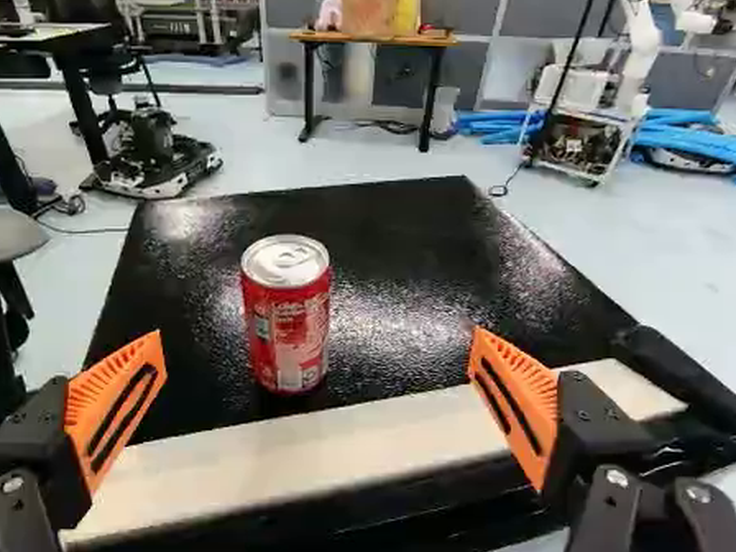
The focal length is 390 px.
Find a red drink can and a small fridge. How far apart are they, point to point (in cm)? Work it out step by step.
Red drink can: pixel (288, 322), depth ~ 23.8 cm
Small fridge: pixel (432, 232), depth ~ 46.0 cm
Difference in the image plane ~ 16.8 cm
Depth difference = 46.0 - 23.8 = 22.2 cm
Total distance = sqrt(difference in the image plane**2 + depth difference**2) = sqrt(16.8**2 + 22.2**2) = 27.8 cm
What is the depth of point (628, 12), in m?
2.053
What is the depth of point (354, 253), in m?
0.425
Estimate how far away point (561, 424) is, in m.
0.120
